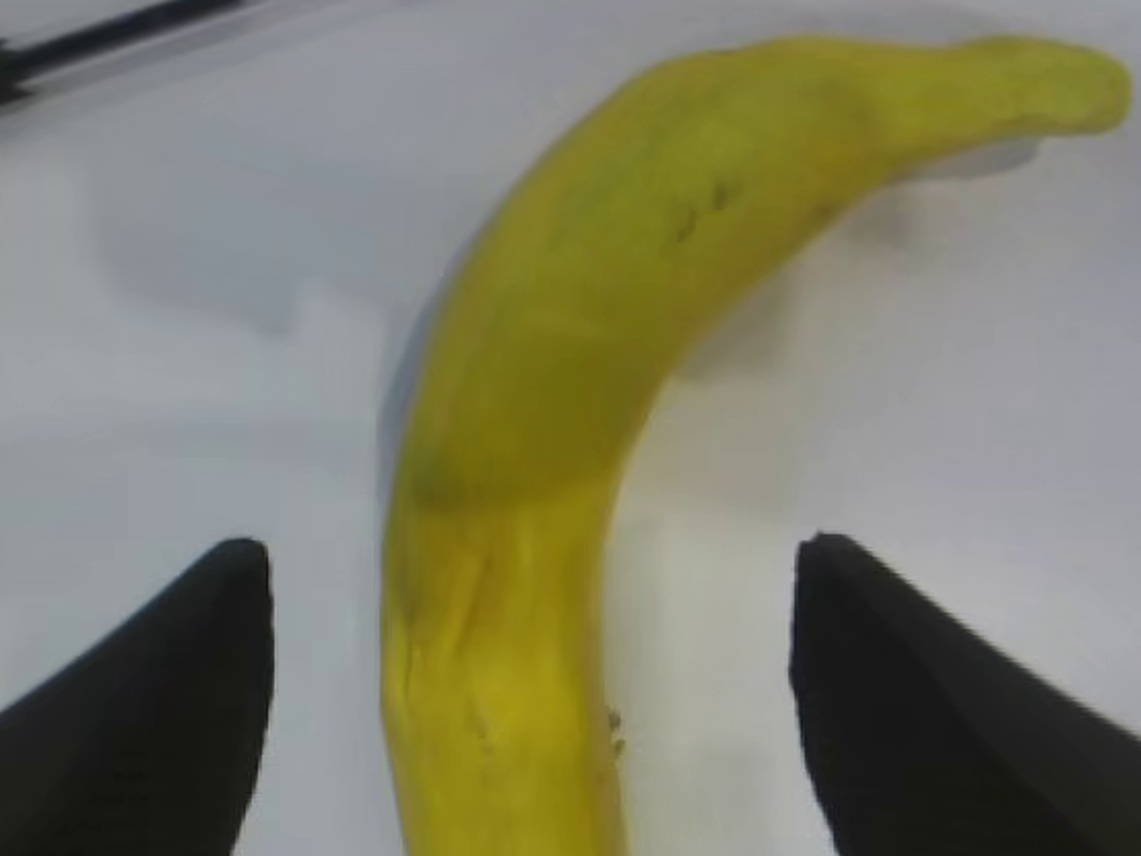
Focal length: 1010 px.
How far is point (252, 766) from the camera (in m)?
0.11
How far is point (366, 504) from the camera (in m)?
0.18
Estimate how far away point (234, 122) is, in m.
0.18
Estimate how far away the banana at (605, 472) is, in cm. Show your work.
Real size ≈ 12.7 cm
Endpoints: (397, 786), (890, 44)
Size in the image = √((890 − 397)² + (786 − 44)²) = 891 px
Distance = focal length × real size ÷ size in the image = 1010 × 12.7 ÷ 891 = 14.4 cm
